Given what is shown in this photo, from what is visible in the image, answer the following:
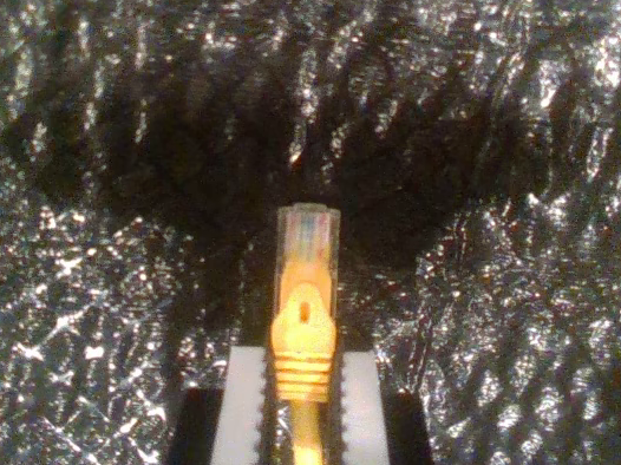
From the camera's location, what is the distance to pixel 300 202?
13.5cm

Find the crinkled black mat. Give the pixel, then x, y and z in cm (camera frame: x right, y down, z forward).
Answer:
[65,165], at (-4.4, -1.2, 12.8)

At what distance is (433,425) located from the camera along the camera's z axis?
6.30 inches

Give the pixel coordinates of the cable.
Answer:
(304, 319)

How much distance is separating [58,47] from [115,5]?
12 millimetres

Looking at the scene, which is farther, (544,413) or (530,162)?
(544,413)

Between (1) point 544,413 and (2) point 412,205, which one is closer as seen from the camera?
(2) point 412,205

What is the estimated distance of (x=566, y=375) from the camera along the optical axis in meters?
0.16

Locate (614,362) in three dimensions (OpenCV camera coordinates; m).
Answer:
(0.065, 0.028, 0.155)

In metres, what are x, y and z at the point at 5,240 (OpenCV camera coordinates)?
(-0.056, 0.001, 0.134)

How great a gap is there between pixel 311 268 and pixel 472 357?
0.05 meters

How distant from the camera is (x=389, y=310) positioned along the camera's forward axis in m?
0.15

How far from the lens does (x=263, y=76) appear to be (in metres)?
0.12

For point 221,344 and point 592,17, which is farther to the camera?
point 221,344

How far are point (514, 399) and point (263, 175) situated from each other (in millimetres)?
75

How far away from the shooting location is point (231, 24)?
12.0 cm

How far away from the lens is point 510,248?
0.14 metres

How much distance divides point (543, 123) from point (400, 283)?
0.04 metres

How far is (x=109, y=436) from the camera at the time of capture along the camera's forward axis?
0.15 meters
